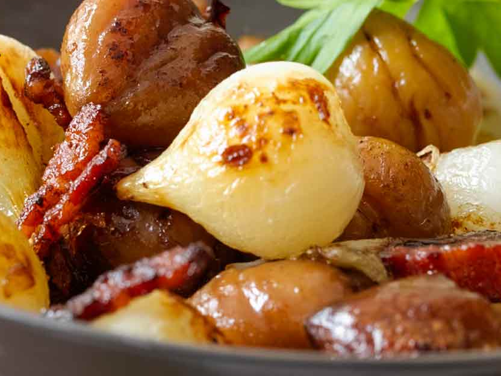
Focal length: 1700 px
[INFO] sensor-to-crispy bacon piece located at column 141, row 280 distance: 9.9 inches
[INFO] camera-to-roasted chestnut located at column 143, row 58 distance: 11.4 inches
[INFO] camera depth of the spot at column 105, row 344: 8.9 inches
[INFO] the spot at column 105, row 344 → the crispy bacon piece located at column 141, row 280 length: 1.0 inches
[INFO] Distance (the spot at column 141, row 310, the roasted chestnut located at column 143, row 58): 2.2 inches
[INFO] measured distance the spot at column 262, row 369 to the spot at column 149, row 243: 2.3 inches
